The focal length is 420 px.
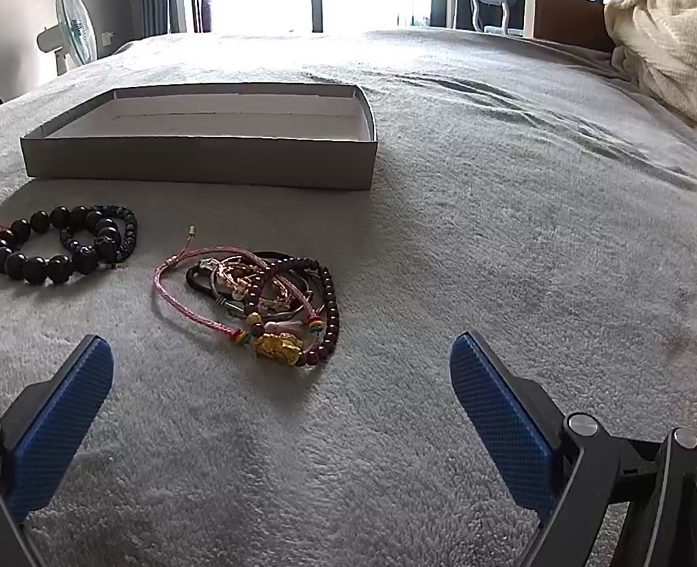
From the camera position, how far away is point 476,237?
0.808 ft

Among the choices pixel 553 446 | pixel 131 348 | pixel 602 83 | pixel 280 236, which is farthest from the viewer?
pixel 602 83

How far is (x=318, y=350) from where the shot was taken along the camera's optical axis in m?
0.168

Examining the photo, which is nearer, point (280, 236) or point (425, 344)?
point (425, 344)

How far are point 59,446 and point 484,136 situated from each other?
0.422 m

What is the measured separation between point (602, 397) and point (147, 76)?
747mm

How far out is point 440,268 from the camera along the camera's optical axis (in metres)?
0.220

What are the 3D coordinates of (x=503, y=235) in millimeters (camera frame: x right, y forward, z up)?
(98, 251, 27)

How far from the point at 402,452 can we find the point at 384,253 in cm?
12.1

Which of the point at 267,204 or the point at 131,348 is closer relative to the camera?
the point at 131,348

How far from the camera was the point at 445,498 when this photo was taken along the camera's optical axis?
0.381ft

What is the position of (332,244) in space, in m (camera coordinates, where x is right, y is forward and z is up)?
(-0.009, 0.235, 0.022)

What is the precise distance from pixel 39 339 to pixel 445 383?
162 mm

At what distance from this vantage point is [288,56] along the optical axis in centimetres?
73.0

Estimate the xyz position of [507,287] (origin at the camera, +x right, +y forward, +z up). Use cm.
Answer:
(8.3, 20.9, -0.4)

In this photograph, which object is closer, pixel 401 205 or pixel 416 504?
pixel 416 504

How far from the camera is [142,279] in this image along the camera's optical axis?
7.46 inches

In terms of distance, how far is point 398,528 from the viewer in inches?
4.22

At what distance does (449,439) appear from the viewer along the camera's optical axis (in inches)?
5.36

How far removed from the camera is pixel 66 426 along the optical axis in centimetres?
7.5

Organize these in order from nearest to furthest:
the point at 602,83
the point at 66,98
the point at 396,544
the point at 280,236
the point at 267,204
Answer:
the point at 396,544 → the point at 280,236 → the point at 267,204 → the point at 66,98 → the point at 602,83

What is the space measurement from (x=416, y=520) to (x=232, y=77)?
2.103 feet

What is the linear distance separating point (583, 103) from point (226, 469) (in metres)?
0.776
